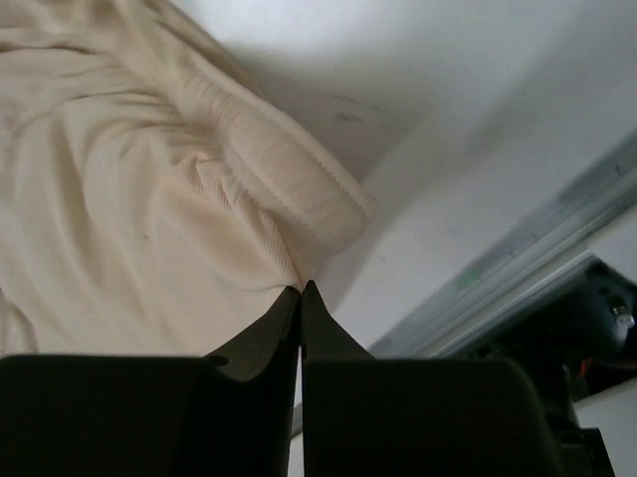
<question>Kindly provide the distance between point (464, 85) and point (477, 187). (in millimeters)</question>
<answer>61</answer>
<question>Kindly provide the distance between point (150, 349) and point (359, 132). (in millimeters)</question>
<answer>230</answer>
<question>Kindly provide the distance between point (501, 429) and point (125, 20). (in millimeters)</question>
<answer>262</answer>
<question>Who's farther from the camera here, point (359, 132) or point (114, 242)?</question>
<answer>point (114, 242)</answer>
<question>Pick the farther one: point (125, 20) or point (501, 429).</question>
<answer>point (125, 20)</answer>
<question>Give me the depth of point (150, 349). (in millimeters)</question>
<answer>307</answer>
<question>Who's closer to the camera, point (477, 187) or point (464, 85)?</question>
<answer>point (464, 85)</answer>
